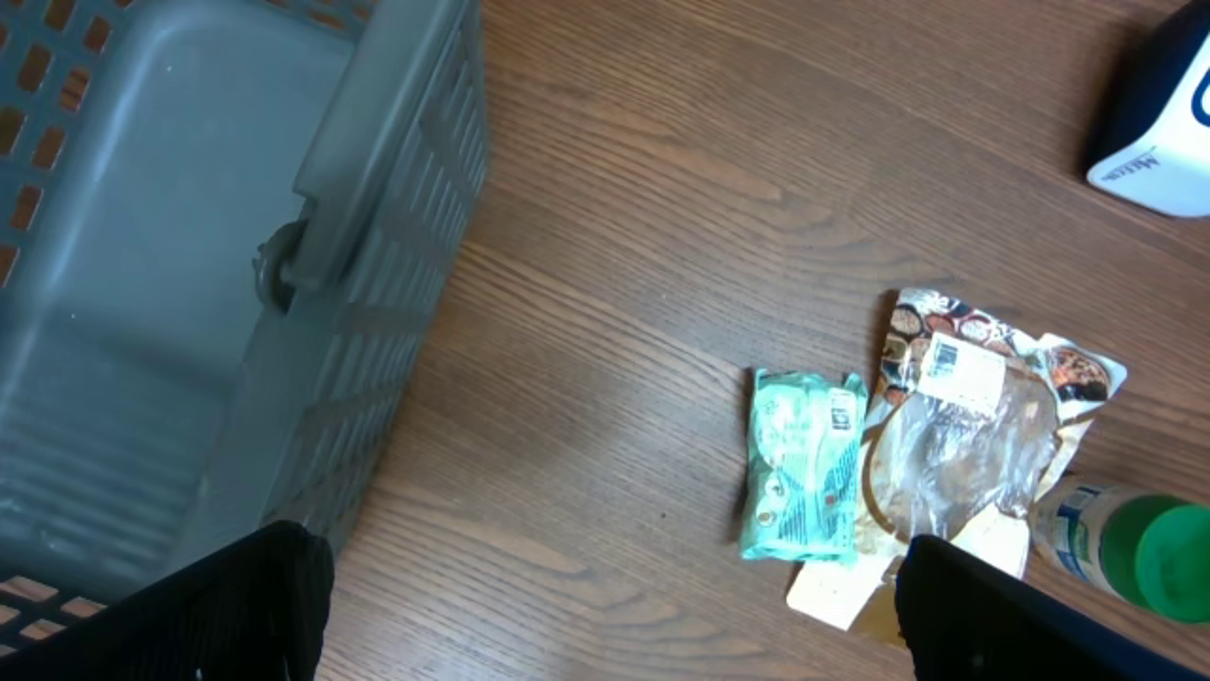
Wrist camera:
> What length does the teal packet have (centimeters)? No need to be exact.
12
